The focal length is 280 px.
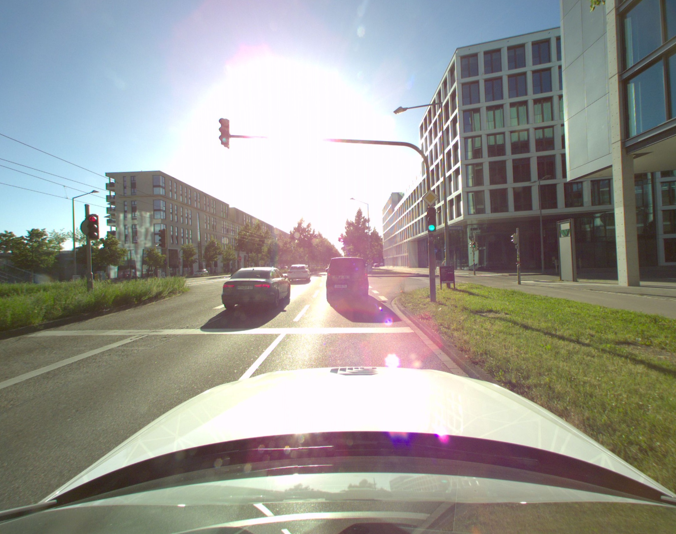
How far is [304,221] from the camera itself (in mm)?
55836

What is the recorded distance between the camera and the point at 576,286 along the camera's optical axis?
14604mm

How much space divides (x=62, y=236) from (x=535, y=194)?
104m

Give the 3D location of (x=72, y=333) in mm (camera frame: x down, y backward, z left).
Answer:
(1523, -6939, 6164)

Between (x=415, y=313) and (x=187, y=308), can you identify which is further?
(x=187, y=308)

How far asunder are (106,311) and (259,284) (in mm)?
4876

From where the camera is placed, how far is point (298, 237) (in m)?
53.8

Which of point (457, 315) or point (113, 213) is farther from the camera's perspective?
point (113, 213)

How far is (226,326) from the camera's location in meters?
7.16

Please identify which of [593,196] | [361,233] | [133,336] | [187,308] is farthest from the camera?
[361,233]

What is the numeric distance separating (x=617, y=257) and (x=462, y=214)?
21.1m

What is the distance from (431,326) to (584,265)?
136 feet

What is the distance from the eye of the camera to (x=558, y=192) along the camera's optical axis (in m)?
31.8

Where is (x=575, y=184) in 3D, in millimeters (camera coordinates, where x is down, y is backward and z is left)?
(-9426, -31507, -27479)

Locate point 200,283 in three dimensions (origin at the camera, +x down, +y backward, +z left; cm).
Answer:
(137, -2396, 1126)

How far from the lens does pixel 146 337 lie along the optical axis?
20.8ft

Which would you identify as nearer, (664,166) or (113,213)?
(664,166)

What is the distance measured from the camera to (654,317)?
21.8 feet

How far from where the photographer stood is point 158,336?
20.9ft

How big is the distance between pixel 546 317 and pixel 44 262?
41.5 m

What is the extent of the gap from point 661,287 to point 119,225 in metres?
88.6

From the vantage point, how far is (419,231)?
58235 millimetres

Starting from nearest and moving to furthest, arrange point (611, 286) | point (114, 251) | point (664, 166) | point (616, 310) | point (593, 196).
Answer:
1. point (616, 310)
2. point (611, 286)
3. point (664, 166)
4. point (593, 196)
5. point (114, 251)
